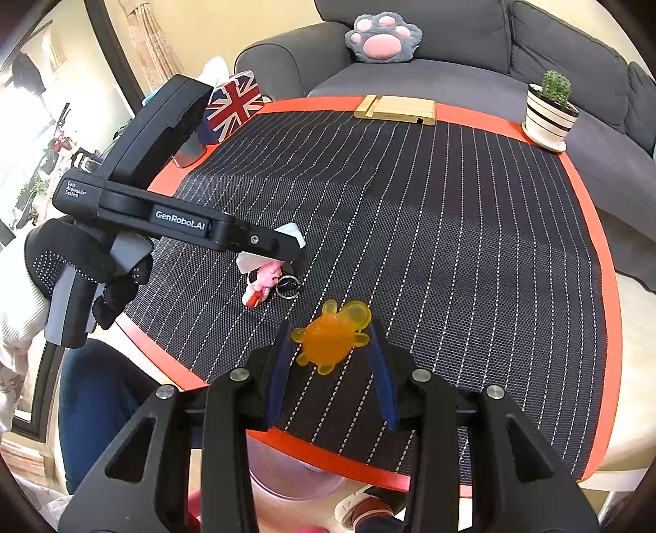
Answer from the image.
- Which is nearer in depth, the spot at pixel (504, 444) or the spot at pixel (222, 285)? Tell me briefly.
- The spot at pixel (504, 444), it seems.
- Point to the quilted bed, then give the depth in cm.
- I can't find the quilted bed in this picture.
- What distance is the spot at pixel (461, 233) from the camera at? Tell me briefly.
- Depth: 20.6 centimetres.
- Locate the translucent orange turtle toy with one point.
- (330, 338)
